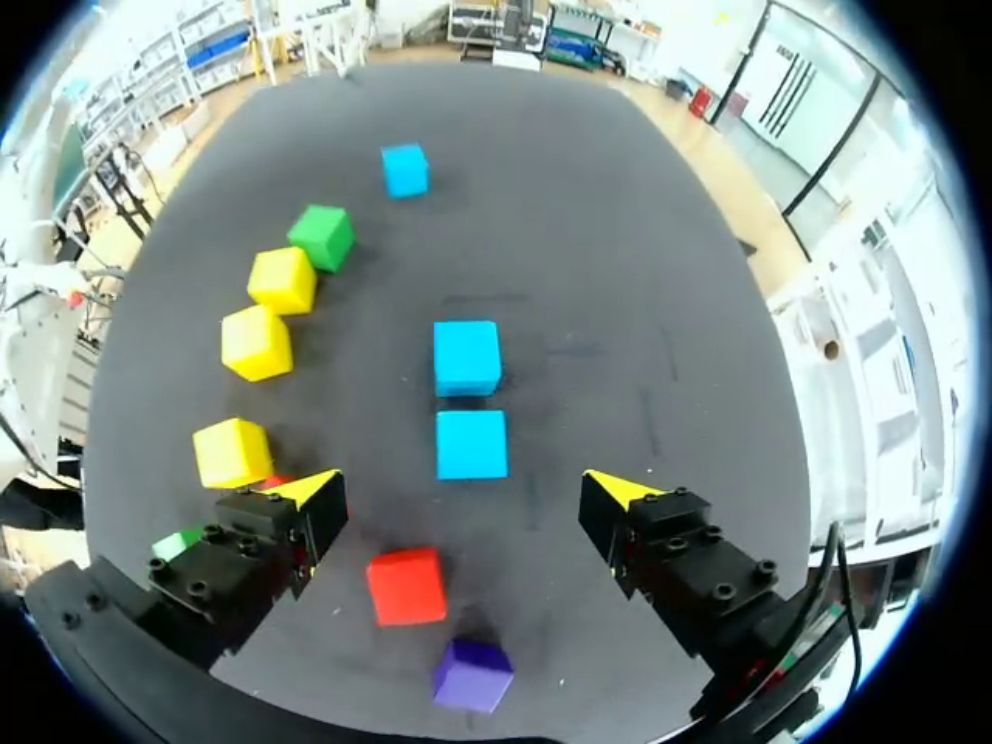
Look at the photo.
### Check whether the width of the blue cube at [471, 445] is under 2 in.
yep

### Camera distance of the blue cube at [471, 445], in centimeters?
about 13.9 cm

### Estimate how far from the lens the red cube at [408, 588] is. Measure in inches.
about 4.4 in

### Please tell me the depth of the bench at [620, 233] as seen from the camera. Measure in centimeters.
about 23.8 cm

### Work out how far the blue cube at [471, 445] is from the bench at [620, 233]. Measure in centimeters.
about 21.2 cm

